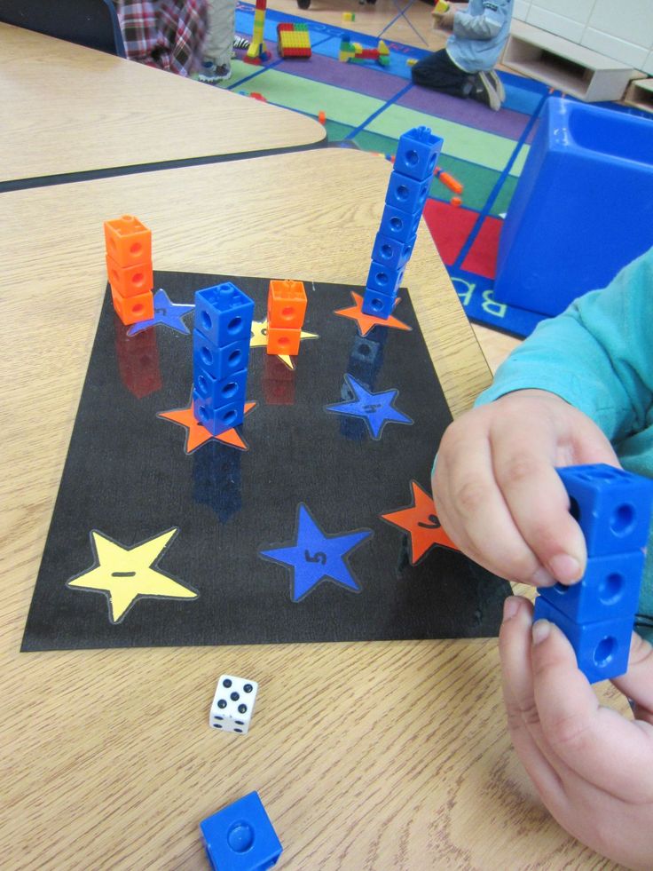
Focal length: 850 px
the blue cube tower near (400, 217) to the orange cube tower near (129, 268) dist ... 13.6 cm
grip width for the white die ... 1.8 cm
larger item between the blue cube tower near (400, 217) and the orange cube tower near (129, 268) ... the blue cube tower
farthest of the orange cube tower near (129, 268) and the white die ... the orange cube tower
the orange cube tower near (129, 268) aperture needed ... 2.1 cm
the blue cube tower near (400, 217) width ... 1.8 cm
